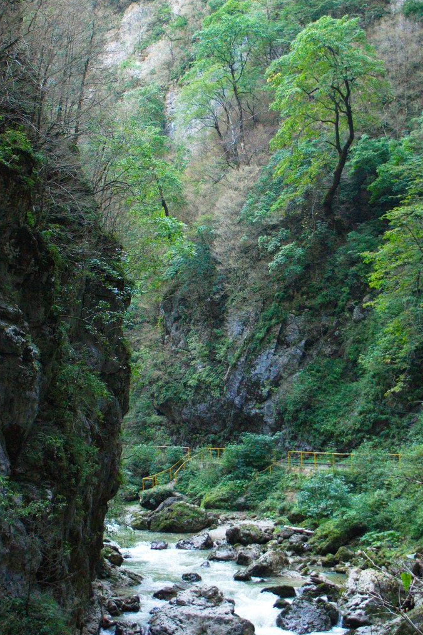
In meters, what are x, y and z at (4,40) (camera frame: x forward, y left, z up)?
(9.34, 2.61, 3.52)

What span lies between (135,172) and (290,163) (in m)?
9.00

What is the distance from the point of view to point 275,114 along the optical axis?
107 feet

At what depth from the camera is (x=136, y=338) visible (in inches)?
1283

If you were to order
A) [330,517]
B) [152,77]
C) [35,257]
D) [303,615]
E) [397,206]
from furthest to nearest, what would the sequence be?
1. [152,77]
2. [397,206]
3. [330,517]
4. [303,615]
5. [35,257]

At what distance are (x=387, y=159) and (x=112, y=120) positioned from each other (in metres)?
12.8

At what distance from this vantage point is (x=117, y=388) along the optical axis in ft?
41.6

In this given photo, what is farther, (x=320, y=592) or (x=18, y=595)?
(x=320, y=592)

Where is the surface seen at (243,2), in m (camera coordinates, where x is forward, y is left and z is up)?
(33.51, -1.47, 14.55)

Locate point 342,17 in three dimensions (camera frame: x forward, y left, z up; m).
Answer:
(27.77, -5.03, 11.51)

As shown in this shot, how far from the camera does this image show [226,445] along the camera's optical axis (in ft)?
87.9

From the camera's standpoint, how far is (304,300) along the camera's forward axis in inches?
1042

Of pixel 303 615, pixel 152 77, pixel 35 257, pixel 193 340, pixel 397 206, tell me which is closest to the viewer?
pixel 35 257

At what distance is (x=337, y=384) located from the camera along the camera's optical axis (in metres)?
24.2

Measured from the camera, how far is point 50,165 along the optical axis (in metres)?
10.5

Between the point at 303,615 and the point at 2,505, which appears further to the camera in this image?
the point at 303,615

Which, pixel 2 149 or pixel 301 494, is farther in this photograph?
pixel 301 494

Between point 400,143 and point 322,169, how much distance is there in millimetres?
3193

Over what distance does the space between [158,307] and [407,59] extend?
15.0 m

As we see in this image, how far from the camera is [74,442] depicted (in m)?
9.26

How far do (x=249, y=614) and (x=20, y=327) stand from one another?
7910 millimetres

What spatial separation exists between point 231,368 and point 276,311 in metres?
2.93

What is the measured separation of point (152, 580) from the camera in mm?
15655
